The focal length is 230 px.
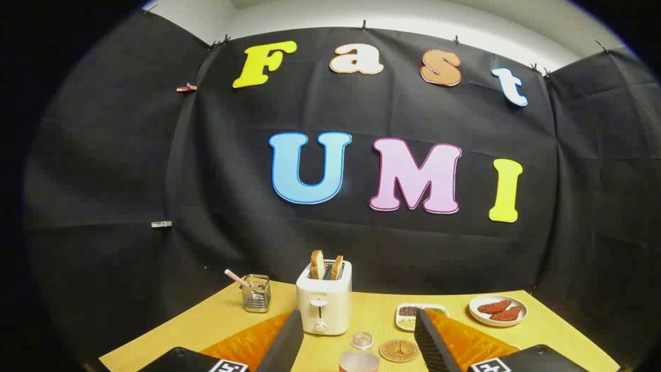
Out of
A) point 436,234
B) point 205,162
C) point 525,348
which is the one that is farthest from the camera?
point 205,162

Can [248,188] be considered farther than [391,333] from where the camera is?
Yes

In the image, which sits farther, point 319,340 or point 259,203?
point 259,203

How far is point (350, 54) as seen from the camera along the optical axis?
92.3 centimetres

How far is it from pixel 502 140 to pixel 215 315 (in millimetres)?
1308

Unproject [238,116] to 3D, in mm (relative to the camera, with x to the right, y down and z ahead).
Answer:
(-405, -357, 925)

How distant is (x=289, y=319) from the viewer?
121 mm

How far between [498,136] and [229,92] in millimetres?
1238

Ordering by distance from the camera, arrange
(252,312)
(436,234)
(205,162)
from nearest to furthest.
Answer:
(252,312) → (436,234) → (205,162)

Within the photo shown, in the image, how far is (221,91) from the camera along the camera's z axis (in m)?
0.95

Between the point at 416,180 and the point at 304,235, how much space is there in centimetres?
47.9

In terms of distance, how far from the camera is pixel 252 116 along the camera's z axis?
91.8 centimetres

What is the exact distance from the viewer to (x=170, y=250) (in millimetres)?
880

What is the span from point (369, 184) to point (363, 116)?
31.4cm

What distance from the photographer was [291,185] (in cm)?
87.0

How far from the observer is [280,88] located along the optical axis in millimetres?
924

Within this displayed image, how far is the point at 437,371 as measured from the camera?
65 millimetres

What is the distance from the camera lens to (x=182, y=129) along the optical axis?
0.94 meters

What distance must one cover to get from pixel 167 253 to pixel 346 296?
36.70 inches

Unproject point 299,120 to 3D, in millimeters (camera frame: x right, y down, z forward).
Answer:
(-127, -302, 898)

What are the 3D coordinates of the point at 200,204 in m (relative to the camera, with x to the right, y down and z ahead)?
(-0.563, 0.068, 0.890)

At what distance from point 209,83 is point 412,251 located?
4.257ft
